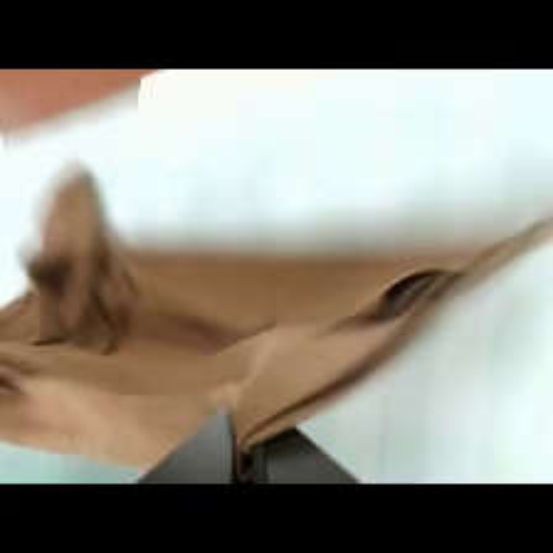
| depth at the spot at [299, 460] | 6 inches |
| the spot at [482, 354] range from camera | 16 inches |
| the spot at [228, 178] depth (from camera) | 22 inches |
